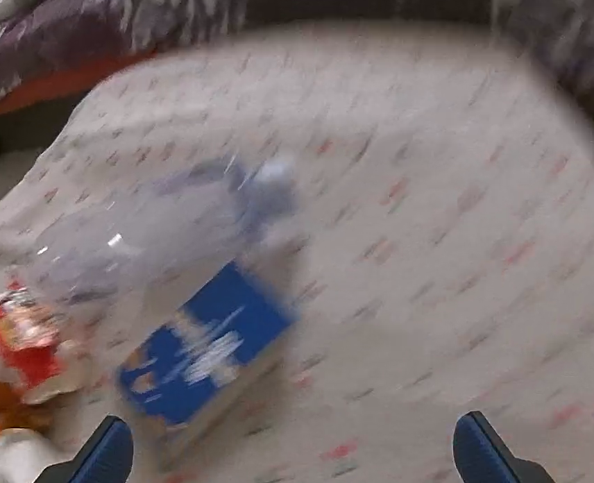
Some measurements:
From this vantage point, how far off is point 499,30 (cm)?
35.3 cm.
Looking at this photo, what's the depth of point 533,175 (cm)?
23.5 cm.
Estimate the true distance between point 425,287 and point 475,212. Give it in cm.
5.7 cm.
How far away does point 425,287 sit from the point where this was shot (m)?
0.215 m.
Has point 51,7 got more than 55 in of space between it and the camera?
Nope.
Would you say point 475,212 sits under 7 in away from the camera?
Nope.
